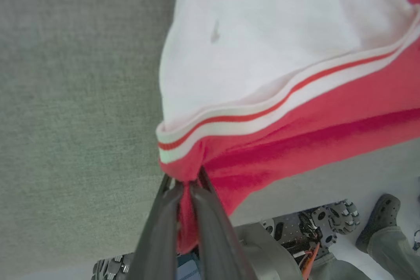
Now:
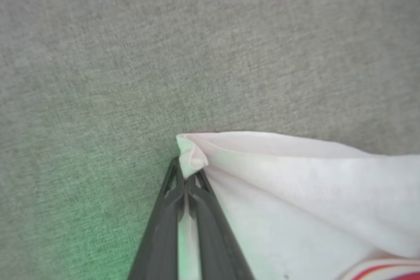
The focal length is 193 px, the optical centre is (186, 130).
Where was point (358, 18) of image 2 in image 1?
out of view
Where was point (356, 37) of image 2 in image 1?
out of view
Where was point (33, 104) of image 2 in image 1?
out of view
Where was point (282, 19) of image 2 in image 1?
out of view
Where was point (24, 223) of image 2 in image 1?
out of view
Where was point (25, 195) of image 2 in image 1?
out of view
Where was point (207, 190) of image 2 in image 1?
on the gripper
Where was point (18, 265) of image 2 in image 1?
out of view
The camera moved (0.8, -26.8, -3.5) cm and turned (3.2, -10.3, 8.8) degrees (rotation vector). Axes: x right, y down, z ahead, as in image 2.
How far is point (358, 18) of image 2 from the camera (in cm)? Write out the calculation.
In image 1: out of view, so can't triangulate
Depth ≈ 9.2 cm
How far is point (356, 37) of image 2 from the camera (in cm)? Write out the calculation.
In image 1: out of view, so can't triangulate
Depth ≈ 9.3 cm
